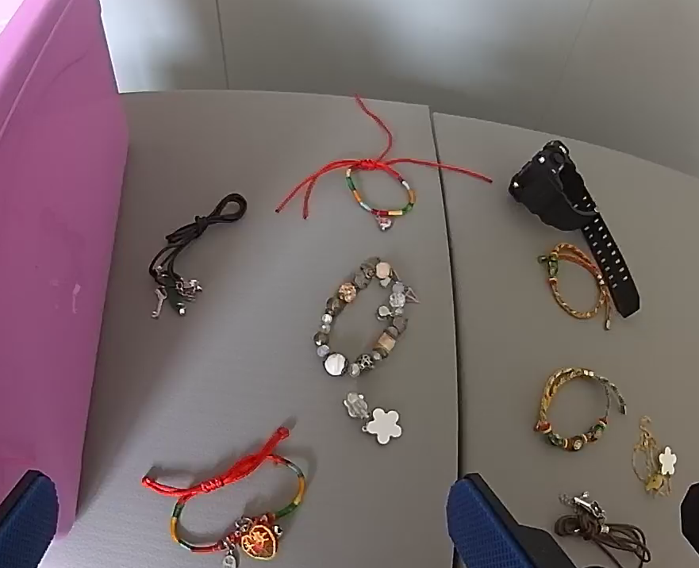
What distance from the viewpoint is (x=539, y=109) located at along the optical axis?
66.7 cm

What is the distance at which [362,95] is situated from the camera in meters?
0.734

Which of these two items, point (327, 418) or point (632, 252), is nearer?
point (327, 418)

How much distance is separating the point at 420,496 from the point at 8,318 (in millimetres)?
217

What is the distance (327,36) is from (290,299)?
520mm

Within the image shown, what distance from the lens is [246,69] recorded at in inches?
28.70

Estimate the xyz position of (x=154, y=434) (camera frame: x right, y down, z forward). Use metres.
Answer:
(-0.104, 0.081, 0.239)

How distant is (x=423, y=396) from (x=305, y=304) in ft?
0.289

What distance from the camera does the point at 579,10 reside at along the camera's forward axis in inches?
20.09

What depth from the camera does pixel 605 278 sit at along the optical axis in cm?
33.2

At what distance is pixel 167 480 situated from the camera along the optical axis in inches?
9.01

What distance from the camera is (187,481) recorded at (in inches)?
9.06

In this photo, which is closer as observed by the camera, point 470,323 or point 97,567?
point 97,567

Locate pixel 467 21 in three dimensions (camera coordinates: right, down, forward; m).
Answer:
(0.173, -0.354, 0.578)

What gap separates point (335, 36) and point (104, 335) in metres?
0.566

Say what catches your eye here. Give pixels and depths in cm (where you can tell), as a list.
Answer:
- red string bracelet [377, 190]
- black cord [199, 223]
- grey table [254, 127]: 36.0 cm
- bead bracelet [365, 321]
- red-cord bracelet [234, 512]
- flower charm [380, 420]: 25.8 cm

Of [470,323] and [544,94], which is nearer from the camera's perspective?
[470,323]

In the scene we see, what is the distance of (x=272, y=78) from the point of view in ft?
2.429
